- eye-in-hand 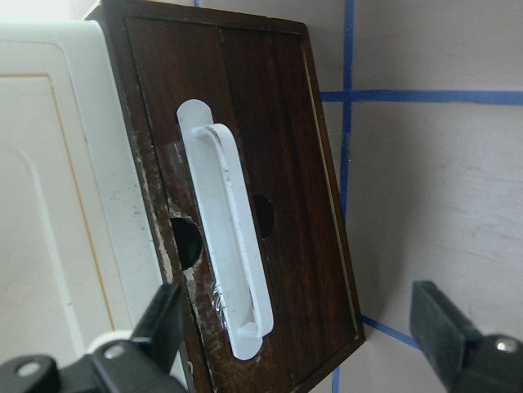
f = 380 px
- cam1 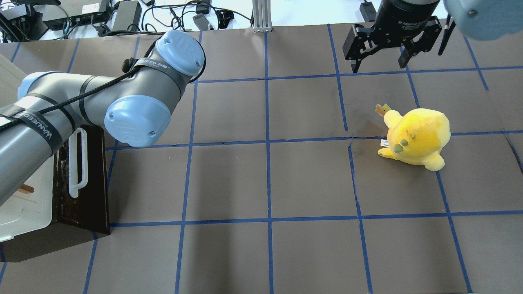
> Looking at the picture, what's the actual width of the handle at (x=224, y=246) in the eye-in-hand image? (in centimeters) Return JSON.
{"answer_cm": 3.9}
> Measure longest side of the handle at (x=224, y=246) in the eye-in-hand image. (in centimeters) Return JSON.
{"answer_cm": 20.1}
